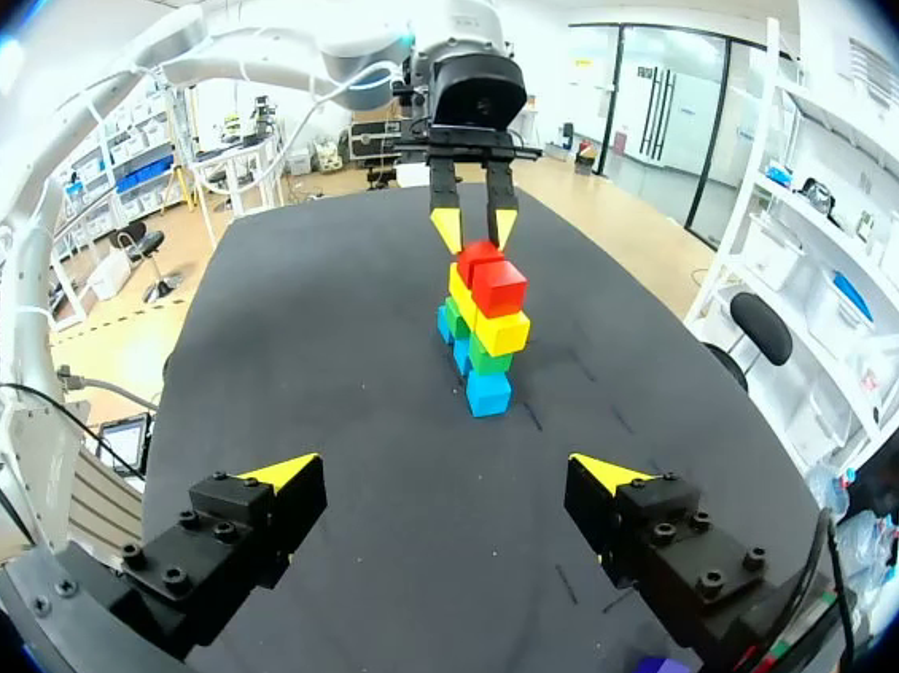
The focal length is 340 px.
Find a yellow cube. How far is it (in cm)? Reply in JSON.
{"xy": [502, 336], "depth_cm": 25.0}
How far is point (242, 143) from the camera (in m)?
1.46
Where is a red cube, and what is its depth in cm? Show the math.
Location: (498, 282)
Edge pixels: (495, 263), (505, 314)
Apparent size = √((505 - 495)² + (314 - 263)²) = 52 px
Physical size ≈ 3.9 cm
Distance = focal length × physical size / apparent size = 340 × 3.9 / 52 = 25.5 cm
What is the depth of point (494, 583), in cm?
18.8
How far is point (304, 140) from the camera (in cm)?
300.5
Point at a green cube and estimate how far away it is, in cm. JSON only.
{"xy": [487, 365], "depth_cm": 27.5}
